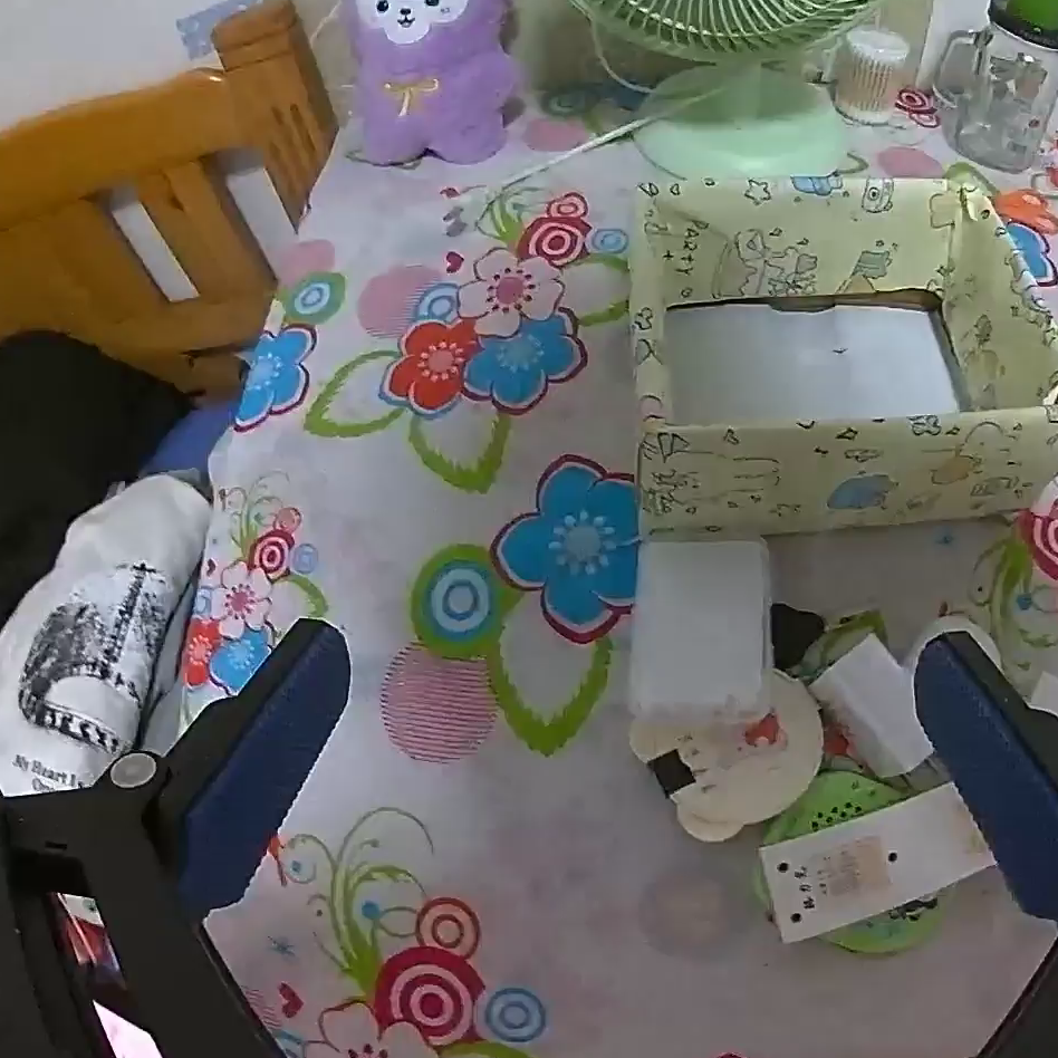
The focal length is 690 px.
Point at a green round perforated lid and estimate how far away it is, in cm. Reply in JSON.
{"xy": [828, 813], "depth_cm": 25.2}
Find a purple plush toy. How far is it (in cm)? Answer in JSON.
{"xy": [426, 29], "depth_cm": 42.4}
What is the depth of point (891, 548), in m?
0.325
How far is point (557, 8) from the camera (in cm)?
50.4
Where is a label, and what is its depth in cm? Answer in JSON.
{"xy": [877, 861], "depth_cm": 22.1}
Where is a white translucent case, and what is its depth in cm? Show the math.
Position in the image: (695, 634)
Endpoints: (631, 637), (769, 639)
Apparent size = √((769 - 631)² + (639 - 637)²) = 138 px
Actual size ≈ 5.7 cm
Distance = focal length · actual size / apparent size = 690 · 5.7 / 138 = 28.5 cm
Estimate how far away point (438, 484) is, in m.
0.354
